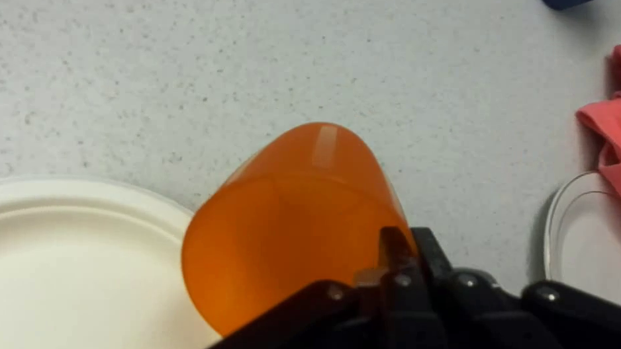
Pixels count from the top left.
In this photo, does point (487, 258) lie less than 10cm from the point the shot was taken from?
No
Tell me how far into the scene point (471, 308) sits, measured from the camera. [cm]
11.3cm from the camera.
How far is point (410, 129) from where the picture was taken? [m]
That's 0.311m.
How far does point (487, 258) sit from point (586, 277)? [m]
About 0.106m.
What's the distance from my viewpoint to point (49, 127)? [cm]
21.2cm.
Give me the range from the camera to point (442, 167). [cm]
I'd estimate 31.6cm.
